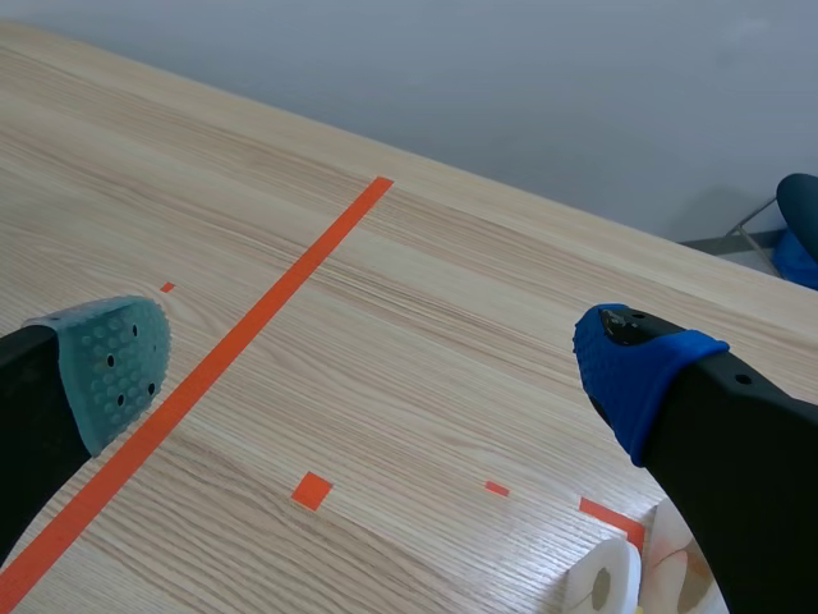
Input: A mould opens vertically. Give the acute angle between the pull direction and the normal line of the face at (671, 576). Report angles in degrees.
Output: 88 degrees
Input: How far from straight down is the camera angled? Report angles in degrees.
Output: 41 degrees
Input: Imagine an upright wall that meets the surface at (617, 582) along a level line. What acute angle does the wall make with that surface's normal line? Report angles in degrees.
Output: 84 degrees
